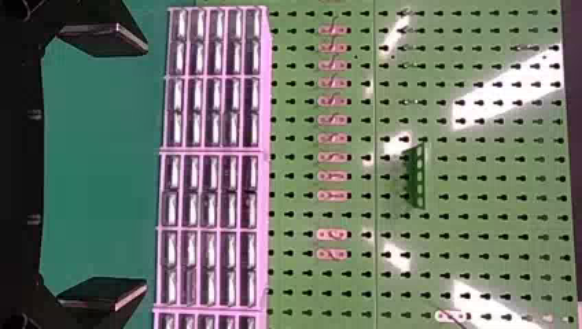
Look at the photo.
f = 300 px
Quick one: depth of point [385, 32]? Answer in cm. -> 82.1
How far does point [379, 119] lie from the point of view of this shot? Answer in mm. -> 778
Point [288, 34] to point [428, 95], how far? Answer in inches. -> 16.1
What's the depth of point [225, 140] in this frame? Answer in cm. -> 63.1
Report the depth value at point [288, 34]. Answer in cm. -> 80.6
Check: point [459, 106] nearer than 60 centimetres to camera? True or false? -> False
